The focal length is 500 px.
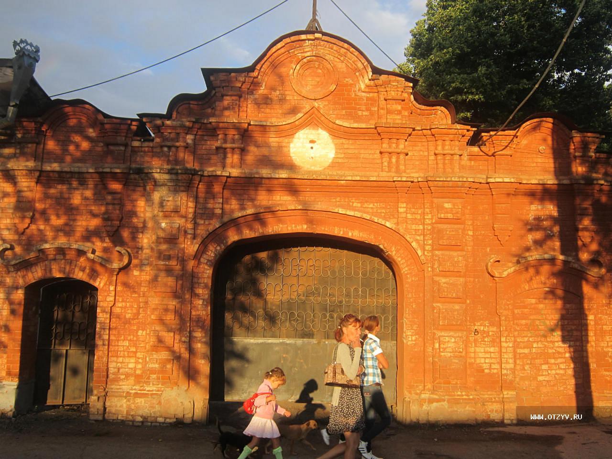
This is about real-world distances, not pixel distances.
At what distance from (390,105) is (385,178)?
1359 mm

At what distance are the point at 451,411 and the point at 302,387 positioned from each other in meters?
2.60

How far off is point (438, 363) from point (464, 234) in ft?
7.20

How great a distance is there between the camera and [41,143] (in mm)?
8547

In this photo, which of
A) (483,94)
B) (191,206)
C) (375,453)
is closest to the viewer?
(375,453)

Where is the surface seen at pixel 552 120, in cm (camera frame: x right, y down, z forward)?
(431, -190, 867)

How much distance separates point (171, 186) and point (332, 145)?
9.31 feet

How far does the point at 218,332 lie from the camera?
351 inches

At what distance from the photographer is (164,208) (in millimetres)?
8305

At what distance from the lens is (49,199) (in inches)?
335

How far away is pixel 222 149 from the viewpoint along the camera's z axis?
855 cm

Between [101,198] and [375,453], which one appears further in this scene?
[101,198]

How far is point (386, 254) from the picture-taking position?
336 inches

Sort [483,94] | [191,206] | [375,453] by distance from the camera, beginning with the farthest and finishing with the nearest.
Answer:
[483,94], [191,206], [375,453]

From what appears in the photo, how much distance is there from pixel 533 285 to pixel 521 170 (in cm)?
201

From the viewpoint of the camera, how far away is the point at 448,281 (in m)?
8.27

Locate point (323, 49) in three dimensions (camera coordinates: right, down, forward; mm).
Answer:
(309, -3198, 8789)

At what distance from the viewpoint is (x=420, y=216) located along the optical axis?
8508mm

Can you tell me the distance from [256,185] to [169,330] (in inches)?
110

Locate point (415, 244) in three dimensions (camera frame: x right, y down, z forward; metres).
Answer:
(1.85, 0.26, 8.40)

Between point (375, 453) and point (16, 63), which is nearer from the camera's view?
point (375, 453)

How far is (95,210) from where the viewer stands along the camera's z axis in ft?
27.9

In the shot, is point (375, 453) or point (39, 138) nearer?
point (375, 453)
